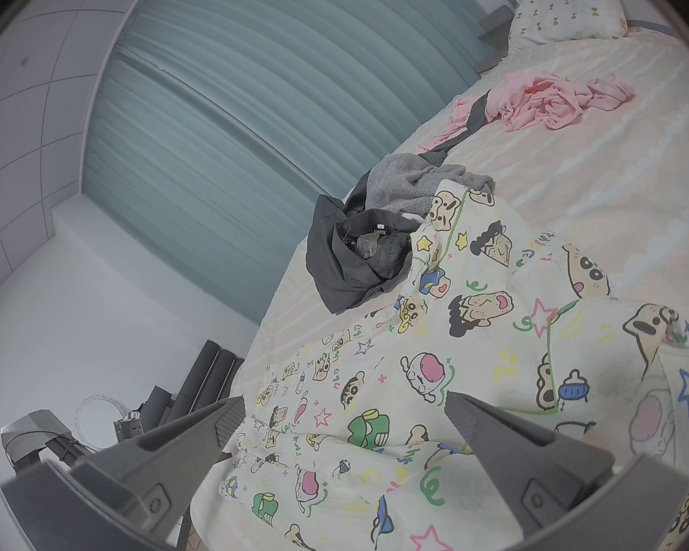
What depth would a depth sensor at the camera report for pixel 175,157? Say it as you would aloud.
One hundred thirty-one centimetres.

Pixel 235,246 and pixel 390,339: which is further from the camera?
Pixel 235,246.

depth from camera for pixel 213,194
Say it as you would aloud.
One hundred fifty centimetres.

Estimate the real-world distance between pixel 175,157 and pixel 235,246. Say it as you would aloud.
Ninety-two centimetres.

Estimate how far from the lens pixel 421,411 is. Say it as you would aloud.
Fifteen centimetres.

